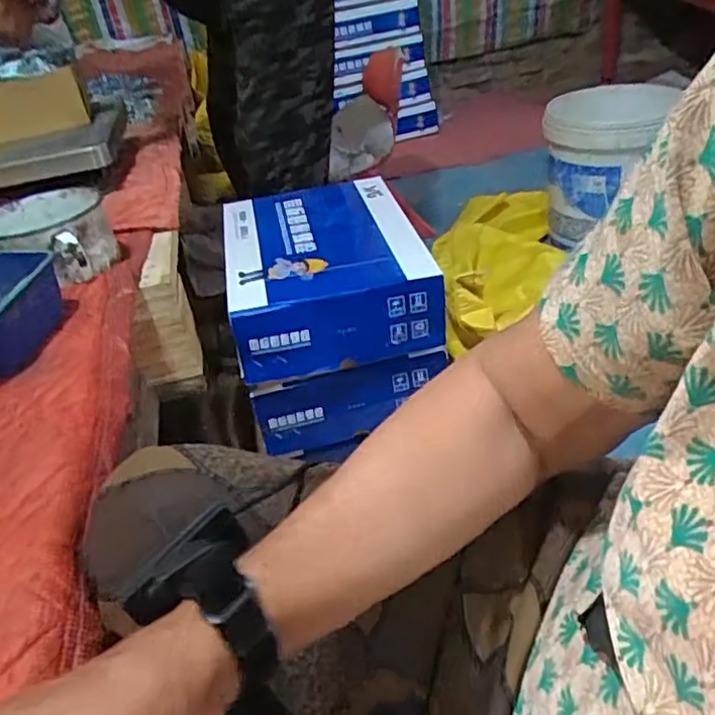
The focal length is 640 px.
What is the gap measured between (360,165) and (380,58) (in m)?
0.931

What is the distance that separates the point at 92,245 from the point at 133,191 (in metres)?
0.251

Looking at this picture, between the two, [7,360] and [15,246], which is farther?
[15,246]

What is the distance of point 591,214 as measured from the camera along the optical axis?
1.486m

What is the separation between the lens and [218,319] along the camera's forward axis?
5.005 feet

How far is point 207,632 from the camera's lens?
0.284 meters

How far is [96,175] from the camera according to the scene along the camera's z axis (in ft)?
3.260

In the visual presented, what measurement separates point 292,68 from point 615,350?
3.114 feet

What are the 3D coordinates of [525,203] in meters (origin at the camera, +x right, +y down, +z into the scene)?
(0.465, -0.426, 1.780)

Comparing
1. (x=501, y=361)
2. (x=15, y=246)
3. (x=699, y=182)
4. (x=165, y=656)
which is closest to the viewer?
(x=699, y=182)

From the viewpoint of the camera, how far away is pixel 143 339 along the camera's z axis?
2.559 feet

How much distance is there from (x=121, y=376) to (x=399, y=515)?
37.4cm

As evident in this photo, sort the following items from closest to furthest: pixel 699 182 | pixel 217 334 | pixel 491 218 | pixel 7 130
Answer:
pixel 699 182
pixel 7 130
pixel 217 334
pixel 491 218

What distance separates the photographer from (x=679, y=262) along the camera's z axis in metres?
0.245

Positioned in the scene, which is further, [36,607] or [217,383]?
[217,383]

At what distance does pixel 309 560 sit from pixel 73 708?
11.5cm

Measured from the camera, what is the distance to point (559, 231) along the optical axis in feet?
5.081

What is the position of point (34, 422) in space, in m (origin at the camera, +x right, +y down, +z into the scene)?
(-0.261, 0.053, 0.521)

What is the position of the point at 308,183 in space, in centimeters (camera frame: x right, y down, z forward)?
(-9.1, -32.5, 119.9)

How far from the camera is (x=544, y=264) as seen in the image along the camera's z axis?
1526 mm

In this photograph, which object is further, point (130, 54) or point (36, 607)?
point (130, 54)

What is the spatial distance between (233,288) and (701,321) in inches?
28.49

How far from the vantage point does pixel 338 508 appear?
0.336 metres
